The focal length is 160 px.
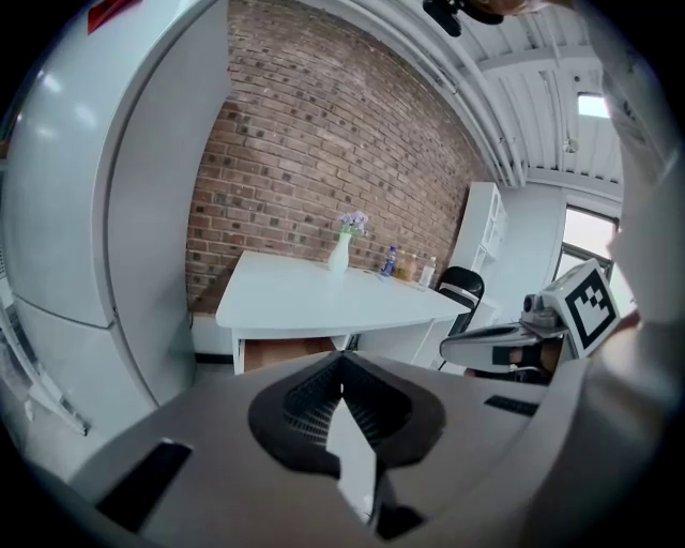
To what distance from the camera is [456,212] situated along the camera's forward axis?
1.418 m

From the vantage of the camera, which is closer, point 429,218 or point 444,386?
point 444,386

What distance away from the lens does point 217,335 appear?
76.0cm

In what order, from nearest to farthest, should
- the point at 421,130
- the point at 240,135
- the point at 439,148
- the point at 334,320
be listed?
the point at 334,320 < the point at 240,135 < the point at 421,130 < the point at 439,148

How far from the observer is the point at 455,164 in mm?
1202

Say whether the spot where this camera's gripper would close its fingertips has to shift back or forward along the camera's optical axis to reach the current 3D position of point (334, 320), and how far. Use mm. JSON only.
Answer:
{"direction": "forward", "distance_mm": 266}

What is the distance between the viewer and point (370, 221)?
3.299 ft

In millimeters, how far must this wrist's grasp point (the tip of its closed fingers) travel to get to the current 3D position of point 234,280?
427

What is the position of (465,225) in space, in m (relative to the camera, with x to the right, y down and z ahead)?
(1.257, -0.486, 1.391)

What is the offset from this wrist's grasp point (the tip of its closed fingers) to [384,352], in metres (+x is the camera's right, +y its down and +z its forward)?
(0.264, 0.456, 0.843)

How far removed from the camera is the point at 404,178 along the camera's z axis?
1005 mm

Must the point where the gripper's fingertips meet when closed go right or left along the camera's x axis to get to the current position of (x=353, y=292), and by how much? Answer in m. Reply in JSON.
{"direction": "right", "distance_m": 0.036}

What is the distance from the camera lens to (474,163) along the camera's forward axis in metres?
1.354

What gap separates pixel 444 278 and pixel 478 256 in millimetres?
443

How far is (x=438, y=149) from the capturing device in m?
1.056

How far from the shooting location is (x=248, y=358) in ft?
1.214

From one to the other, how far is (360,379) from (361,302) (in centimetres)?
46.0

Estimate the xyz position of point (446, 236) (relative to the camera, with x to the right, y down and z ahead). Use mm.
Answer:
(1057, -372, 1450)

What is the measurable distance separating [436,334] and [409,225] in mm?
816

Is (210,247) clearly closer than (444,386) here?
No

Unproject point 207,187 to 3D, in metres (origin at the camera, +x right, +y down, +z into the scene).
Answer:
(-0.612, -0.387, 0.560)

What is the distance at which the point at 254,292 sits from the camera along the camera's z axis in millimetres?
384

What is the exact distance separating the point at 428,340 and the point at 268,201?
129.2 centimetres

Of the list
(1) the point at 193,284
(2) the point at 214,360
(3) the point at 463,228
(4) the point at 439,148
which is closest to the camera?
(1) the point at 193,284

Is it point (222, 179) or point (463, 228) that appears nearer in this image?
point (222, 179)

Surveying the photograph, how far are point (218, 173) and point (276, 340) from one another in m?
0.762

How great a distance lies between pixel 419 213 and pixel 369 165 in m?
0.567
